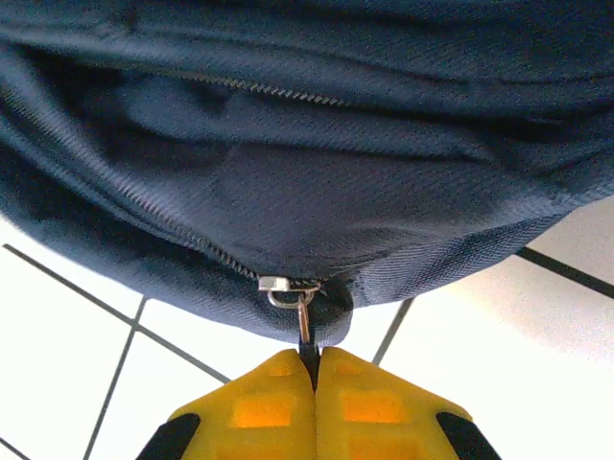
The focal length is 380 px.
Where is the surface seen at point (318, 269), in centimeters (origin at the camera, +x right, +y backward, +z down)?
(0.3, -9.8, 0.9)

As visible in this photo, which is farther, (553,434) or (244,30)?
(553,434)

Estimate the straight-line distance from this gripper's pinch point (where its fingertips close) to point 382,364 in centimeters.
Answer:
5.9

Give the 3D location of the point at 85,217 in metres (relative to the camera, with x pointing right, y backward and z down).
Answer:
(-0.066, -0.112, -0.005)

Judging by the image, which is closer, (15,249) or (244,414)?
(244,414)

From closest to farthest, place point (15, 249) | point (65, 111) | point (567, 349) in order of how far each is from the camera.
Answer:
1. point (65, 111)
2. point (567, 349)
3. point (15, 249)

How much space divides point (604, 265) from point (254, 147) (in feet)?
0.384

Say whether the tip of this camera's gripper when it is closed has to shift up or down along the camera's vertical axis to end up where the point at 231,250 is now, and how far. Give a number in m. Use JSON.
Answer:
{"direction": "up", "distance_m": 0.030}

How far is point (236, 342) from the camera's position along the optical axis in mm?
158

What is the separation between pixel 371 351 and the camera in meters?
0.144

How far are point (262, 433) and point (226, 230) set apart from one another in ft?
0.155

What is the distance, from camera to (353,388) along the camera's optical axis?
0.071 m

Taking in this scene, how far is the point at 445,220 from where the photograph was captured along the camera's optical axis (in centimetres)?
8.4

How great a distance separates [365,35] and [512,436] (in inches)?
5.52

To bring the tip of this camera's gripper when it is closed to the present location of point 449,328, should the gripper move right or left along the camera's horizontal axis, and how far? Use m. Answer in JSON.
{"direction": "right", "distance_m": 0.049}

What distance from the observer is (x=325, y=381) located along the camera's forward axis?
0.243 ft

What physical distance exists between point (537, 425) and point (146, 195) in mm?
148

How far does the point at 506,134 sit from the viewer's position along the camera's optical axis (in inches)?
3.48

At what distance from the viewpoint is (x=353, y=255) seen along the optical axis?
0.316ft

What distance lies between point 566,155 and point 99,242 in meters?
0.124

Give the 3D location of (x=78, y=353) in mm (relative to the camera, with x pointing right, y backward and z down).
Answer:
(-110, -181, 57)

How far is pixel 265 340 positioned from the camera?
15.5 cm

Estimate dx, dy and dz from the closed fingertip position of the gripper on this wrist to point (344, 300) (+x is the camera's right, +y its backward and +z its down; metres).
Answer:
(0.009, -0.022, -0.014)

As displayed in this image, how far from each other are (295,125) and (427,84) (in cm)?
3.1

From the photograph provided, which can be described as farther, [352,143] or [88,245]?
[88,245]

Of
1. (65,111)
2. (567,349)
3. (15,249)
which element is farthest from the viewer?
(15,249)

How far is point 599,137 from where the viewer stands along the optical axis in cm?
8.4
